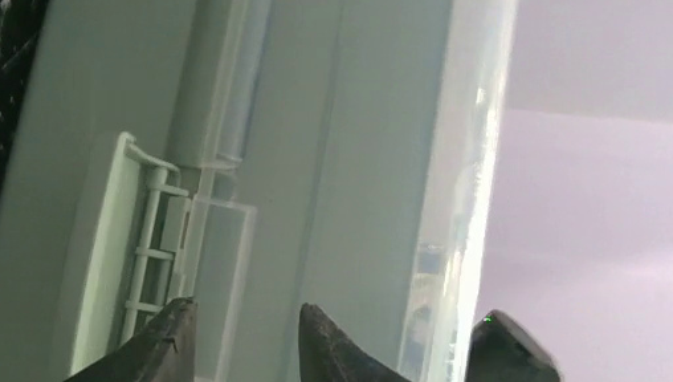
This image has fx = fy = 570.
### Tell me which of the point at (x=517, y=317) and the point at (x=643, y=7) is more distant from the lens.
The point at (x=517, y=317).

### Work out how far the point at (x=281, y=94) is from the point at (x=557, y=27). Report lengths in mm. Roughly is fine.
646 mm.

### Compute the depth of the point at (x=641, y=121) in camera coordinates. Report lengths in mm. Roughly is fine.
913 mm.

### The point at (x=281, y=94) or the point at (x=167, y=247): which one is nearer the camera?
The point at (x=167, y=247).

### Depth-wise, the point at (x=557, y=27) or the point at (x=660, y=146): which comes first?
The point at (x=557, y=27).

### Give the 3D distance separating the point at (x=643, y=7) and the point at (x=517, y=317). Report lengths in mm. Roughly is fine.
436 mm.

